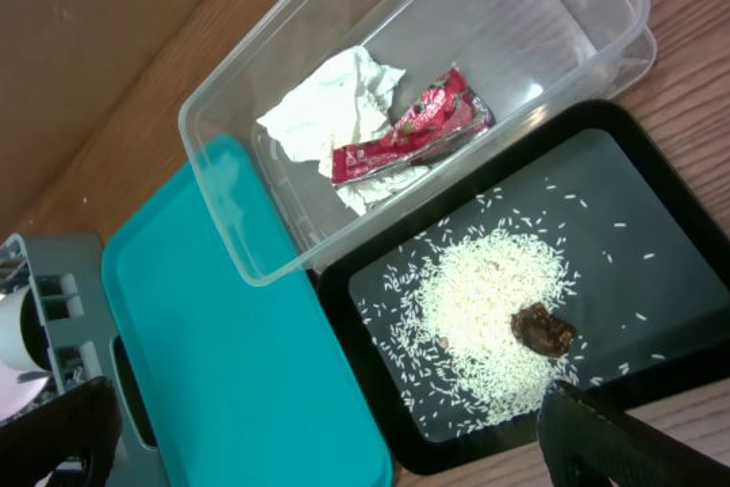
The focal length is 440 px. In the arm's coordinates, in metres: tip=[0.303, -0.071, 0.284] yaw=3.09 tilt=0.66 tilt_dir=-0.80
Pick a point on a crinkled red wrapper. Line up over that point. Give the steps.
Crinkled red wrapper: at (449, 115)
Going straight down, the gripper lands at: (510, 288)
Error right in the image ≈ -0.044 m
Error up in the image ≈ 0.137 m
Image right, in the arm's axes = (cos(yaw), sin(yaw)) = (cos(3.09), sin(3.09)) = (-0.999, 0.052)
Image up, in the arm's axes = (-sin(yaw), cos(yaw)) = (-0.052, -0.999)
Move = error right × image right + error up × image up = -0.044 × (-0.999, 0.052) + 0.137 × (-0.052, -0.999) = (0.037, -0.139) m
New position = tip + move = (0.303, -0.071) + (0.037, -0.139) = (0.340, -0.210) m
Length of the move = √(0.037² + (-0.139)²) = 0.144 m
Already lined up (within 0.02 m)? 0.144 ≥ 0.02, so no
